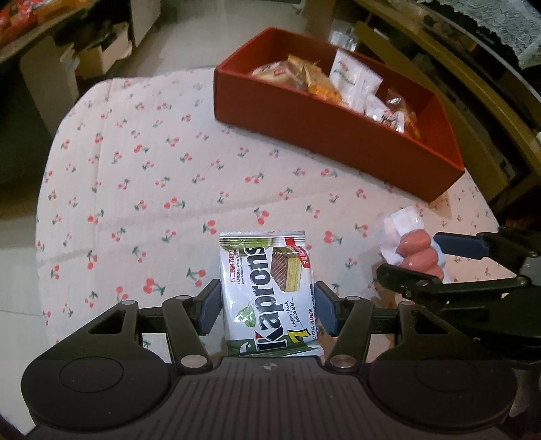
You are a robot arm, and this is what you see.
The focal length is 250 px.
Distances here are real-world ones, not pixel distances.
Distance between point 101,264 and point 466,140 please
57.6cm

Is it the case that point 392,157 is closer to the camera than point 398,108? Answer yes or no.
Yes

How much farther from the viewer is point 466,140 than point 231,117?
8.8cm

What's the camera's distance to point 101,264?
17.8cm

